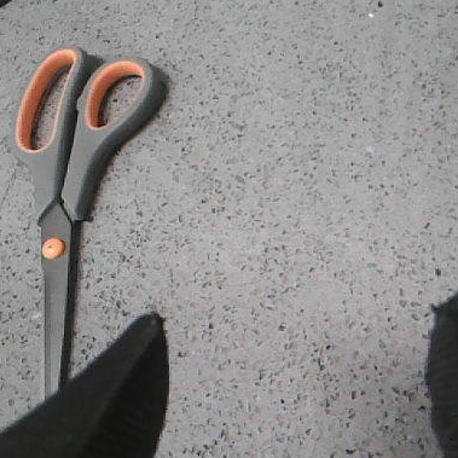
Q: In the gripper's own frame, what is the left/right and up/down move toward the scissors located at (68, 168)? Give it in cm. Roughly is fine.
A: You'd move 11 cm to the left and 2 cm down.
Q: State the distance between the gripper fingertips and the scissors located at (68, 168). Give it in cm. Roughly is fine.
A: That's about 22 cm.
